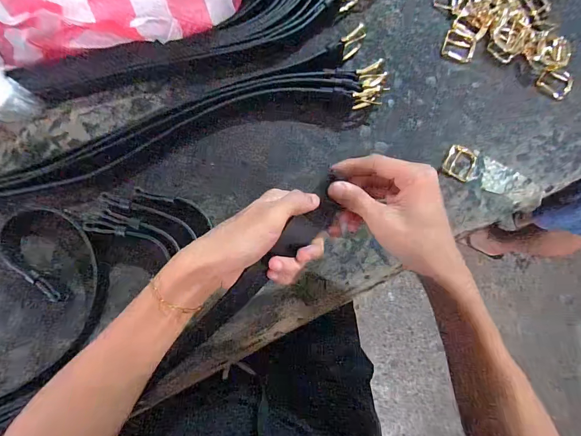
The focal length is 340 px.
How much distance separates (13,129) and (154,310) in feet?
1.164

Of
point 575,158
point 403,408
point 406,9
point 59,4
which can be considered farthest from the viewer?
point 403,408

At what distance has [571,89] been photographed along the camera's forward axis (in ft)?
1.517

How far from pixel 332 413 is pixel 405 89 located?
42.6cm

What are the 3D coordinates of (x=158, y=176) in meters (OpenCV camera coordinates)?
(-0.158, -0.050, 0.405)

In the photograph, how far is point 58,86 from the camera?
1.421ft

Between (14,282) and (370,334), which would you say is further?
(370,334)

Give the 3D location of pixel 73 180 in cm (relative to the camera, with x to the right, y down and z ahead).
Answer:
(-25.7, -4.5, 39.9)

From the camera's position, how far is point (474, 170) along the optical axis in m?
0.435

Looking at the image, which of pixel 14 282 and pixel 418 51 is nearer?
pixel 14 282

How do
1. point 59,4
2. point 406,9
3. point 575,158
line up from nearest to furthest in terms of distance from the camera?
point 59,4, point 575,158, point 406,9

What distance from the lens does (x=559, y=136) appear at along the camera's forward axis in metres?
0.445

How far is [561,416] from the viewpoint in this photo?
1.310 meters

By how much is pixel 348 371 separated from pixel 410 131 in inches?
13.15

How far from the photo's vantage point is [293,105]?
1.426 ft

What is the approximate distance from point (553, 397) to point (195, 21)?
1.737 m

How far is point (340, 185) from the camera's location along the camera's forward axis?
11.40 inches

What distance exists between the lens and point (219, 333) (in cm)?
38.6

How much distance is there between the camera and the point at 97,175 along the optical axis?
398 mm

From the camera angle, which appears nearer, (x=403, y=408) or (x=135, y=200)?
(x=135, y=200)

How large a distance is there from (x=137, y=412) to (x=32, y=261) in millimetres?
217

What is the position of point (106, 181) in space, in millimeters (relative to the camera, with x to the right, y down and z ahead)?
(-217, -43, 397)

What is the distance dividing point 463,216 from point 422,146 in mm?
103
